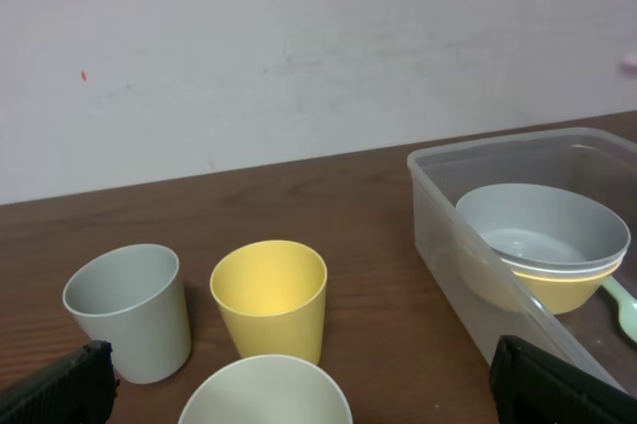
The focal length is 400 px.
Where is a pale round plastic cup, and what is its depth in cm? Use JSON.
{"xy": [123, 295], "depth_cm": 30.6}
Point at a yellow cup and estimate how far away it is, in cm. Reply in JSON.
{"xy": [269, 278], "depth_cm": 30.0}
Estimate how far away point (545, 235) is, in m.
0.353
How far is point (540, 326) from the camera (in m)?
0.202
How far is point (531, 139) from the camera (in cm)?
35.7
